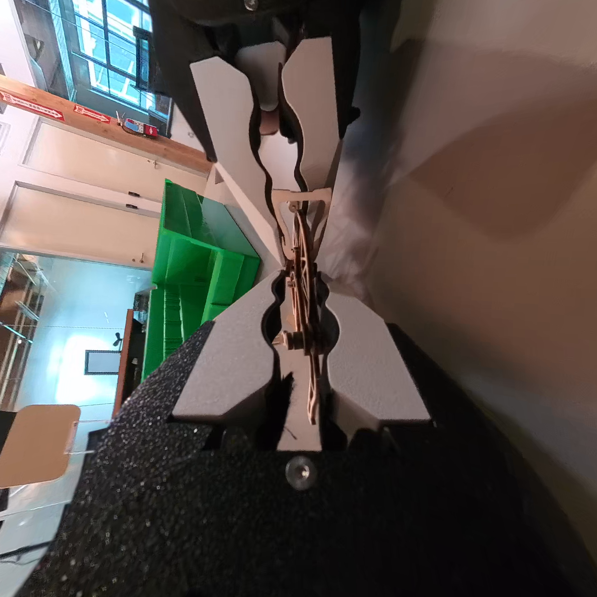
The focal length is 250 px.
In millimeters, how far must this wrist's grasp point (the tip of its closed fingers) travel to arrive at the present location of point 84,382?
3989

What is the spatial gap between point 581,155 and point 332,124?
3.68 inches

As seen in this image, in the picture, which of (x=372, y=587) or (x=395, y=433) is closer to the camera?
(x=372, y=587)

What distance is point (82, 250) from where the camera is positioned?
11.327 ft

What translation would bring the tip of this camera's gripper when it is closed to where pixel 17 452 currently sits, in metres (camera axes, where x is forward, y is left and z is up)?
(0.944, 1.230, -0.690)

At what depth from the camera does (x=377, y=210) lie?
147mm

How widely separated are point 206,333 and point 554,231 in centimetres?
12.0

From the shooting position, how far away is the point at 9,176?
3.226 metres

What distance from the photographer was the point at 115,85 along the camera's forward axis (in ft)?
14.436

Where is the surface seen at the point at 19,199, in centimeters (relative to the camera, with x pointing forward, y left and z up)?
(325.7, 362.8, 128.8)

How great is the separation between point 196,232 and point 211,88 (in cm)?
16.2

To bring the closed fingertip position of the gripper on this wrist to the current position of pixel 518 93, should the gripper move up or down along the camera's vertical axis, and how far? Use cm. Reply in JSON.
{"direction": "up", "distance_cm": 6.1}

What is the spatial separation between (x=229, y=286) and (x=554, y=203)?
24.6cm

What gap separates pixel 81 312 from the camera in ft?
10.580

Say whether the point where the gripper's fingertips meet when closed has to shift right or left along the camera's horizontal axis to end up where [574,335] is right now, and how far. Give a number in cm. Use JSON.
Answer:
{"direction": "right", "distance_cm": 8.2}

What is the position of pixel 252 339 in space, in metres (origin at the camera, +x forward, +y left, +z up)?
(0.087, 0.016, -0.014)

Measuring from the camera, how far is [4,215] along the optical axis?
3.087 m

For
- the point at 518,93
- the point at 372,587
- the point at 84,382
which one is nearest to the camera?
the point at 372,587

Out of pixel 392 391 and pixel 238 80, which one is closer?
pixel 392 391

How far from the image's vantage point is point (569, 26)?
83mm

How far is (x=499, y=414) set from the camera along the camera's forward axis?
0.087 metres

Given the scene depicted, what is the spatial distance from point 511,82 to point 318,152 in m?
0.078

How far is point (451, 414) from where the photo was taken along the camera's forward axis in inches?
2.53

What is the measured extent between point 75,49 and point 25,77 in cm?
110.9

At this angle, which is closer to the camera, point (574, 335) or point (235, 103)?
point (574, 335)

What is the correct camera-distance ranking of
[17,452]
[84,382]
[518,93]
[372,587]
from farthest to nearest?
[84,382] > [17,452] > [518,93] > [372,587]

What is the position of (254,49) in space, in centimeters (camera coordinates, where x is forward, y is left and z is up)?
(12.6, 2.2, 12.5)
